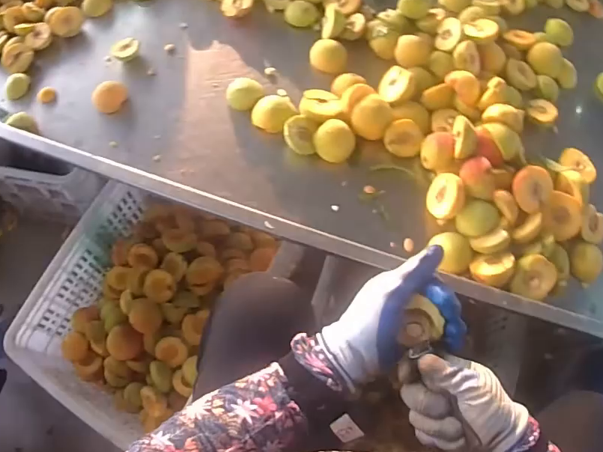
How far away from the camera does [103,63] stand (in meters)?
0.74

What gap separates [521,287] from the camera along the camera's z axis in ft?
1.85

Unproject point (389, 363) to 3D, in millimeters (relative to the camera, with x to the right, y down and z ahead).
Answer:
(86, 133, 425)

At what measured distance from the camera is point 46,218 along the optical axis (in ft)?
3.33

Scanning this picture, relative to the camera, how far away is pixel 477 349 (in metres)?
0.81

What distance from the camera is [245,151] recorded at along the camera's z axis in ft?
2.20

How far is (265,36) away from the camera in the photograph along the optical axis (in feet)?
2.54

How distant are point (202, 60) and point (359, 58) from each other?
0.909ft

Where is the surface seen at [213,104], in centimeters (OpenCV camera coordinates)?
(-13.9, -19.3, 70.6)

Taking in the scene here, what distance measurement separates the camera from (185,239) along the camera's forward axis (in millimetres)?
870

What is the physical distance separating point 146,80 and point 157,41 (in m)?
0.09

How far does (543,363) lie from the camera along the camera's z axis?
3.089 feet

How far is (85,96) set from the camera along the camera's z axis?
0.70m

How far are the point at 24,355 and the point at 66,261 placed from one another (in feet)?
0.63

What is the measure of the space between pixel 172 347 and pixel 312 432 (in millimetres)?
467

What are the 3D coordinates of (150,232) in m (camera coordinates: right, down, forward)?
(-0.307, 0.015, 0.900)
